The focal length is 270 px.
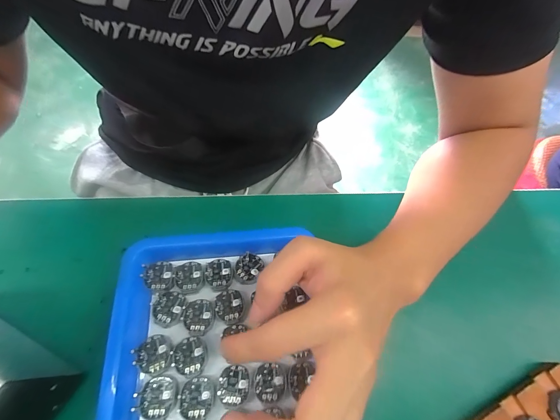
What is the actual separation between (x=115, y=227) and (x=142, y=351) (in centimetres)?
13.0

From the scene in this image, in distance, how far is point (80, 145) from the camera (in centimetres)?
120.2

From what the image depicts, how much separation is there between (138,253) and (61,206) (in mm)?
115

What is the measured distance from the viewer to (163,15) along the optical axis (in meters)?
0.20

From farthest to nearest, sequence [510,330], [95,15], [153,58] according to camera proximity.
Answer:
[510,330] → [153,58] → [95,15]

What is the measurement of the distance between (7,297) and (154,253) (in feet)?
0.42

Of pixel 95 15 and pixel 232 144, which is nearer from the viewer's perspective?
pixel 95 15

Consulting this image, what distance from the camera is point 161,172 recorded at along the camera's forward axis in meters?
0.39

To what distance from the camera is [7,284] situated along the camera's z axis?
239 mm

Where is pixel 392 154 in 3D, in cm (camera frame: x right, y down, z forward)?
(59.1, -29.1, 141.7)

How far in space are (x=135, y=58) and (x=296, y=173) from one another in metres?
0.26

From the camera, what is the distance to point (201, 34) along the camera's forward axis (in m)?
0.21

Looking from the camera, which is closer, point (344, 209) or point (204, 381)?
point (204, 381)

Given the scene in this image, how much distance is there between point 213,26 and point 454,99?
243 mm

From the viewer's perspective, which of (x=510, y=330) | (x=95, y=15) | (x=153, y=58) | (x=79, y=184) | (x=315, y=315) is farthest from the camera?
(x=79, y=184)

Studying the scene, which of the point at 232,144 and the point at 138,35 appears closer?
the point at 138,35

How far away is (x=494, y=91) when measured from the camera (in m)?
0.26

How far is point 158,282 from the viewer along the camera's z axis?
0.777 ft

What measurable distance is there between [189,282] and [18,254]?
0.17m

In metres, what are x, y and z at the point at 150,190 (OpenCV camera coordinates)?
(-0.188, -0.029, 0.395)

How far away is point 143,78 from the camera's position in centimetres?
24.2

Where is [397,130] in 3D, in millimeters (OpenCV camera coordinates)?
(639, -432, 1478)

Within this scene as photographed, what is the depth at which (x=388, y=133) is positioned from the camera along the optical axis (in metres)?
1.48
